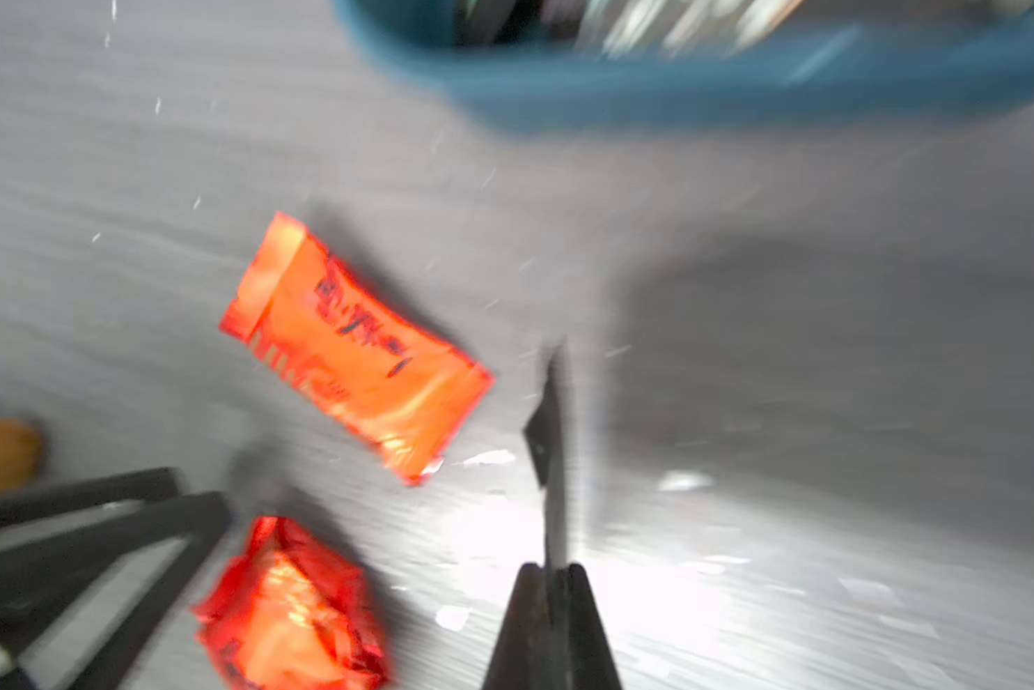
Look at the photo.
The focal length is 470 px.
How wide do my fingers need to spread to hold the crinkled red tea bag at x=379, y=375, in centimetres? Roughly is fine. Roughly 4 centimetres.
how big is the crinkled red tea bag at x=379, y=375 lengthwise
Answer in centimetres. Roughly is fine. Roughly 11 centimetres.
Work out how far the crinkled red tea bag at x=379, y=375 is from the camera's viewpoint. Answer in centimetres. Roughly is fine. Roughly 18 centimetres.
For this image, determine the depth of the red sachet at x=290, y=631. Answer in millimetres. Roughly 167 millimetres.
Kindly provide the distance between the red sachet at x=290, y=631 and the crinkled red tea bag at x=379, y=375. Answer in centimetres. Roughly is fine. Roughly 9 centimetres.
